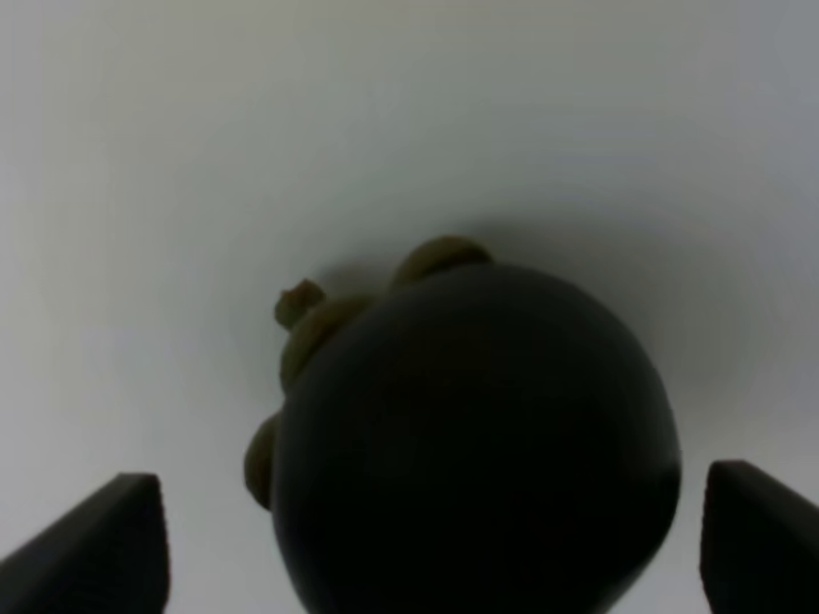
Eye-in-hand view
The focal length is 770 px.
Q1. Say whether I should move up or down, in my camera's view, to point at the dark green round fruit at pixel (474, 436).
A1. Up.

